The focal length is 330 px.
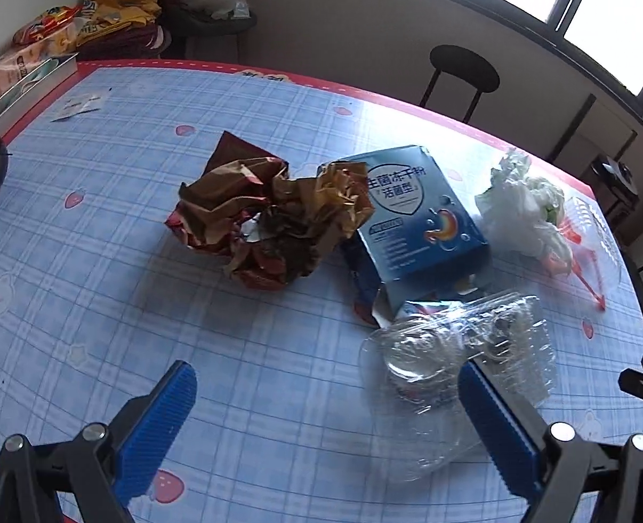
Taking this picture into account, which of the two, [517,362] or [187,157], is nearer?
[517,362]

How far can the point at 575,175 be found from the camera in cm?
122.1

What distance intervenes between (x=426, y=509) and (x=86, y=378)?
269 millimetres

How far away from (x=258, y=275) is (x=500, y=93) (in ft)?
4.286

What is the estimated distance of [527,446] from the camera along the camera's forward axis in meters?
0.059

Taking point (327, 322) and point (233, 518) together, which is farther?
point (327, 322)

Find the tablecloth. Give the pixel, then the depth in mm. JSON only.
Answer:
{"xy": [249, 357], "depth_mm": 227}

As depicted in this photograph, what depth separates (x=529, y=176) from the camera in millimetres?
305

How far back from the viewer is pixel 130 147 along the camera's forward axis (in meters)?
0.334

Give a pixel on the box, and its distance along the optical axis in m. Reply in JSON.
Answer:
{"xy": [414, 218], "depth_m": 0.289}

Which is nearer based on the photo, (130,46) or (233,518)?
(233,518)

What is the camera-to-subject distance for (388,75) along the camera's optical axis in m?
1.095

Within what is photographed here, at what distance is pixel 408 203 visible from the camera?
29.6 cm

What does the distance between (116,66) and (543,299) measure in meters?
0.799

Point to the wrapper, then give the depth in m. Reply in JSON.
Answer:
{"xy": [265, 223], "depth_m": 0.238}

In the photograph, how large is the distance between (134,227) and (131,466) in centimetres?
26.1

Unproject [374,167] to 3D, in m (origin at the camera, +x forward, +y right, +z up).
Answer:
(0.315, 0.052, 0.093)

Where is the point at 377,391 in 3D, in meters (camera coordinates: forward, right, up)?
(0.220, 0.040, -0.093)

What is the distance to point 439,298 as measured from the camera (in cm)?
27.1

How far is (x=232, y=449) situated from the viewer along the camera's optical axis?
187 mm
